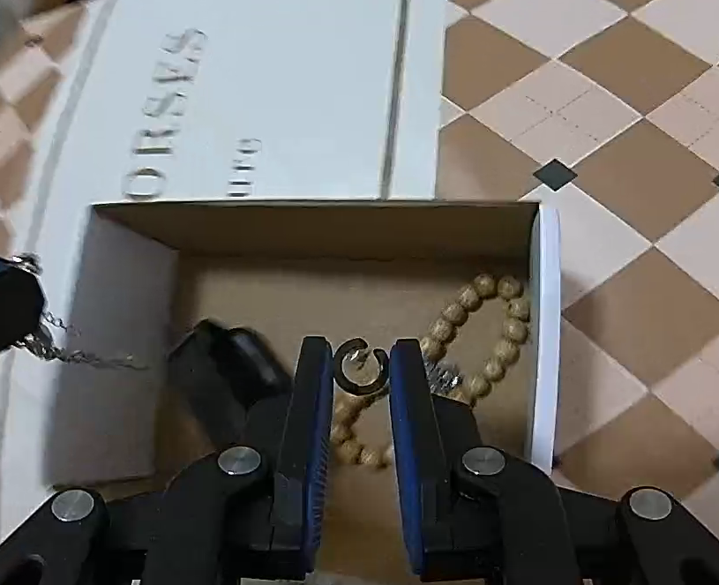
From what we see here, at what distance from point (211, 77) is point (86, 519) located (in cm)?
27.4

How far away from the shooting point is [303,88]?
0.268m

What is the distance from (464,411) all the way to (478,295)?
0.400 feet

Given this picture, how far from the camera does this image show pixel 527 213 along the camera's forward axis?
0.162 metres

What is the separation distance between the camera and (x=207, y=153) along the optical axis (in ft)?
0.907

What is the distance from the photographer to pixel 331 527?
215mm

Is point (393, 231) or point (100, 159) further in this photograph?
point (100, 159)

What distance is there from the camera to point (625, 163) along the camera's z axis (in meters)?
0.215

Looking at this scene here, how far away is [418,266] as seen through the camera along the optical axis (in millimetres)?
229

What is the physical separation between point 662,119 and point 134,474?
0.296 m

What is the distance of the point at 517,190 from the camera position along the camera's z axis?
22.7 cm

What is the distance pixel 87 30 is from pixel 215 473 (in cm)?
38.1

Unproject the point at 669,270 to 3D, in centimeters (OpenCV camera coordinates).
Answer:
(12.9, -0.6, 20.2)

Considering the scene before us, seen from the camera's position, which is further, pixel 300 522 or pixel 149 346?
pixel 149 346

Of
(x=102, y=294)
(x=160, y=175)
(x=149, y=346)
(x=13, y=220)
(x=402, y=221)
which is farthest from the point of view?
(x=13, y=220)

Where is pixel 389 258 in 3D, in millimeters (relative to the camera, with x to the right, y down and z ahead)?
(13, -14, 231)

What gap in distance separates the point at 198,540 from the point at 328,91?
0.239 metres

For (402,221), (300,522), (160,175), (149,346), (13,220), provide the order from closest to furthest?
(300,522) < (402,221) < (149,346) < (160,175) < (13,220)

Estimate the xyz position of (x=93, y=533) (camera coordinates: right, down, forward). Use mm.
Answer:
(-37, 36, 66)

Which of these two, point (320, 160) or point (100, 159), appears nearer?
point (320, 160)

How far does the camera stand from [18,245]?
30.8 centimetres

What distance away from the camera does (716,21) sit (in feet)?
0.683

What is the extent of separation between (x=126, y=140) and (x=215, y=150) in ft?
0.224
